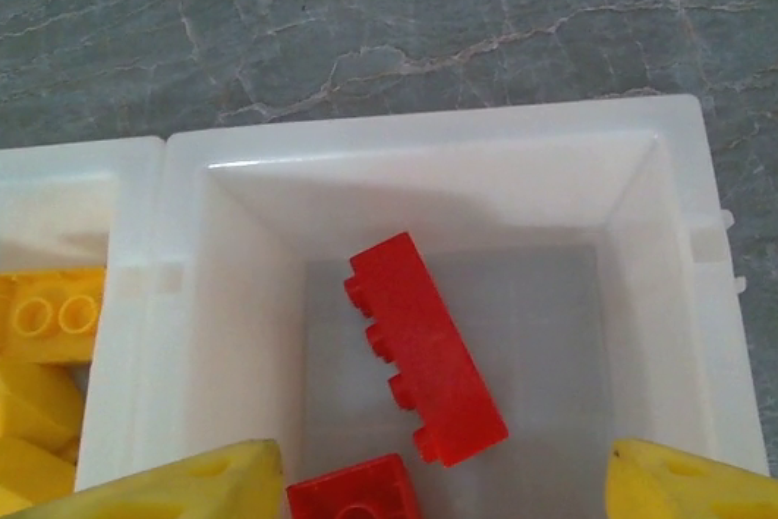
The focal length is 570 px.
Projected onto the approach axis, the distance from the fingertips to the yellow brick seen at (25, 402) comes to 6.1 cm.
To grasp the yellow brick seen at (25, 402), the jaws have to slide left.
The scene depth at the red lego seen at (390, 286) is 16.2 cm.
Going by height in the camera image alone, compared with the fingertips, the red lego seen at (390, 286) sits higher.
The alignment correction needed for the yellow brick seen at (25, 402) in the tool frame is 12.3 cm left and 4.0 cm down.
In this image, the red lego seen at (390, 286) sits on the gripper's left.
